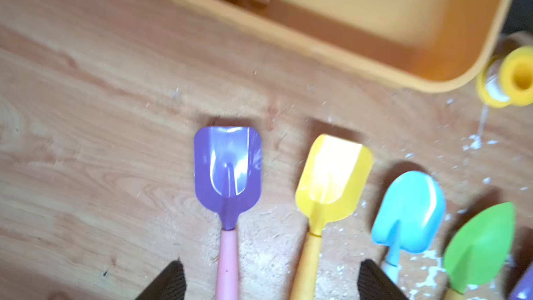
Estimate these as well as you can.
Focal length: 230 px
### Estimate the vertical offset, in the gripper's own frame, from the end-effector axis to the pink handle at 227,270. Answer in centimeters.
13.4 cm down

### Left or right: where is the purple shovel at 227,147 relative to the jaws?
left

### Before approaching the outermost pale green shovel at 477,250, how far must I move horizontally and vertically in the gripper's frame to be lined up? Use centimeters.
24.4 cm right and 14.4 cm down

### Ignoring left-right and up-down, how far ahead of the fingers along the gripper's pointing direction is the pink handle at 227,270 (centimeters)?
~9.6 cm

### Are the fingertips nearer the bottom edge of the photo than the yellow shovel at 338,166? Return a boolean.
true

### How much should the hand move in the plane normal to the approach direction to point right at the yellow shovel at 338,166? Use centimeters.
7.2 cm right and 4.5 cm down

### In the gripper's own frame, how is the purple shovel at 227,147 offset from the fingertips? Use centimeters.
4.2 cm left, 2.5 cm down and 14.7 cm forward

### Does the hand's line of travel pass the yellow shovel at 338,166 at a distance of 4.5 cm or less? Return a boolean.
false

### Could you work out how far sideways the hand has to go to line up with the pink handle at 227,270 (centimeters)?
4.3 cm left

